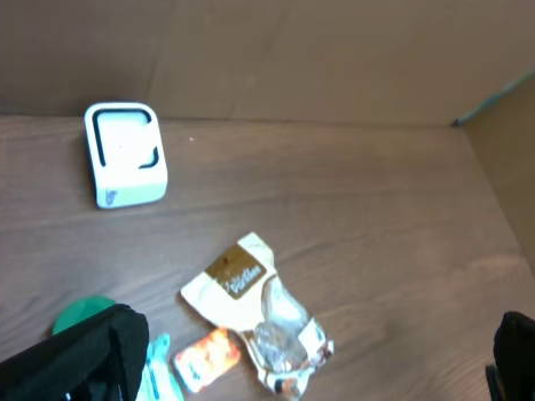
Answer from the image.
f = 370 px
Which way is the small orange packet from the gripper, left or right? Left
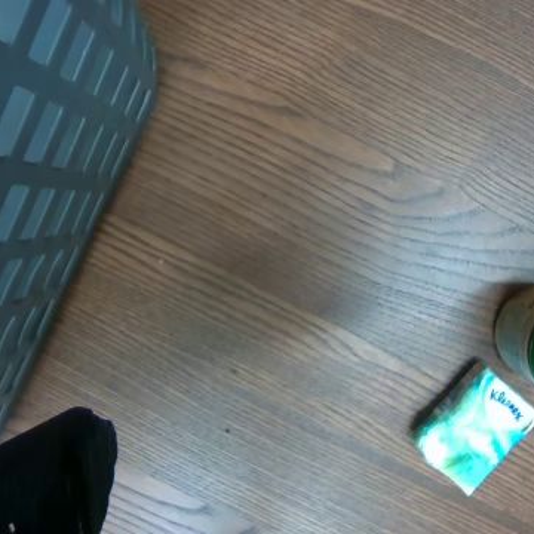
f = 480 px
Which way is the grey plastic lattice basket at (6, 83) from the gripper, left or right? Left
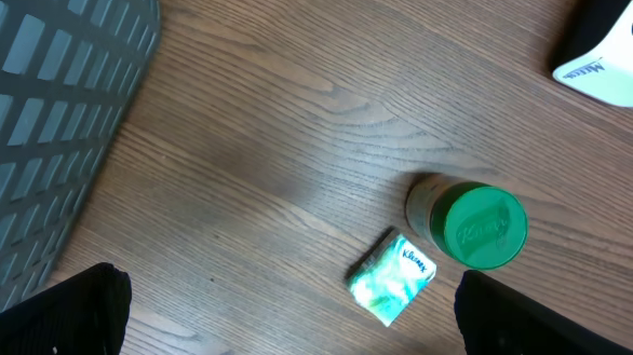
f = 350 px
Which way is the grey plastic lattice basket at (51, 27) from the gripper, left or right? Left
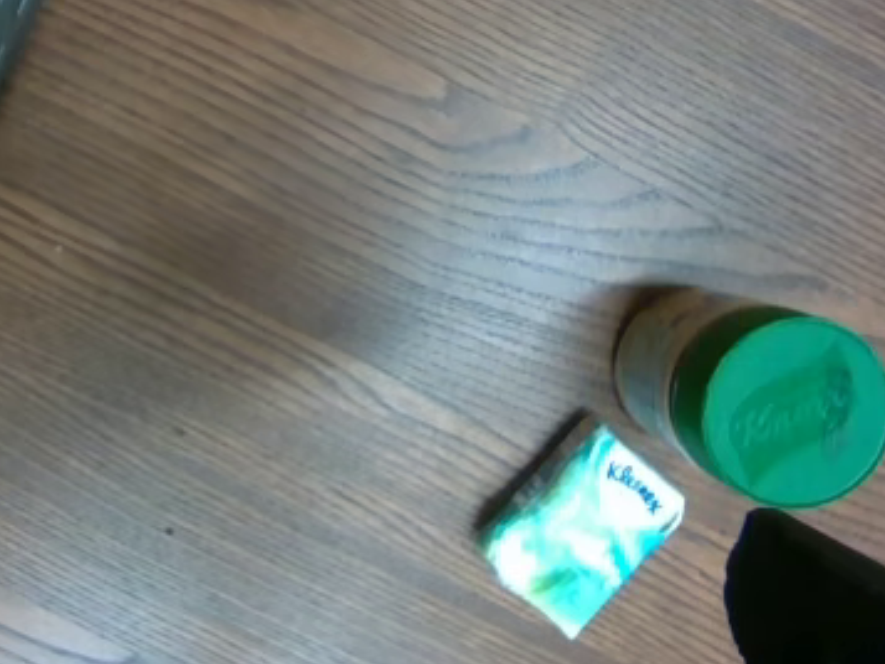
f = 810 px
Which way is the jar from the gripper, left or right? Right
